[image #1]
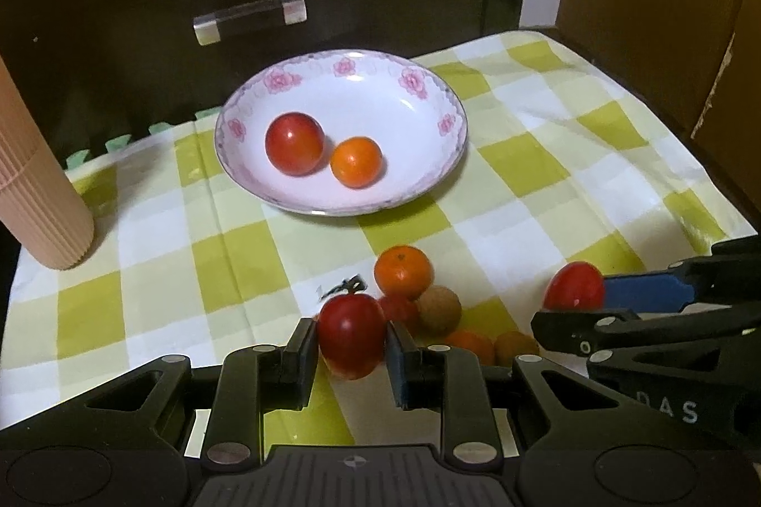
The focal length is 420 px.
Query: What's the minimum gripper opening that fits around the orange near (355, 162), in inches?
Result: About 1.4 inches.
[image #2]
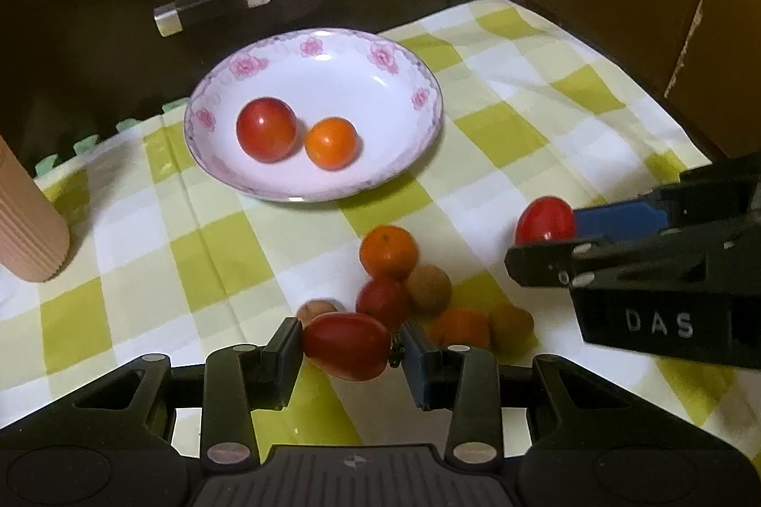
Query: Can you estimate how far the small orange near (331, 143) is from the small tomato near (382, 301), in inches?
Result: About 4.3 inches.
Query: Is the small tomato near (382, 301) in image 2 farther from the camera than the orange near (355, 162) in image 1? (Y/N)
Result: N.
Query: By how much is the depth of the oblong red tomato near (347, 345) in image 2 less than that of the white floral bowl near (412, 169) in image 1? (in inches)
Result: 6.1 inches.
